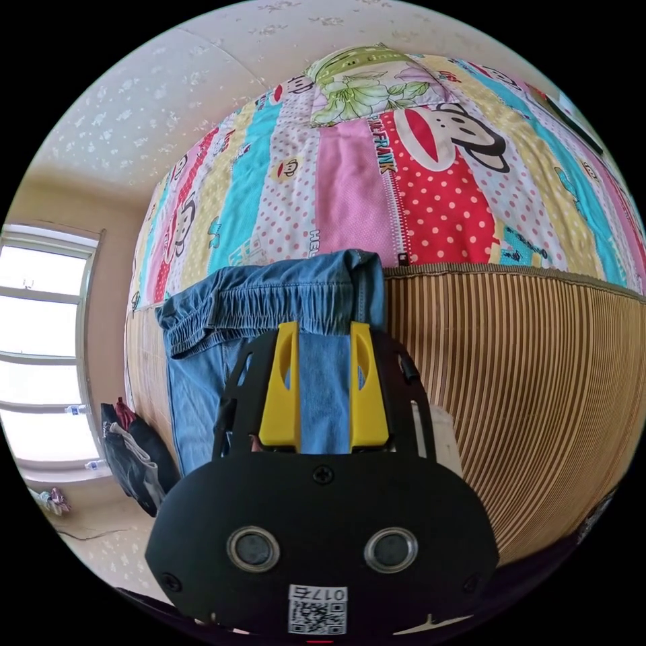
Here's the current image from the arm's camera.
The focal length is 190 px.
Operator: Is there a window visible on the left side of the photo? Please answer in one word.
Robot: Yes
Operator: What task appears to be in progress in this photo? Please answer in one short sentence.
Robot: A garment appears to be being handled on a bed, possibly for folding.
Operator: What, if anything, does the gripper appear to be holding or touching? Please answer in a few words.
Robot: Possibly touching the blue denim-like garment
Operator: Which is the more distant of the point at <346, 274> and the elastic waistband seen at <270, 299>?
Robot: the elastic waistband seen at <270, 299>
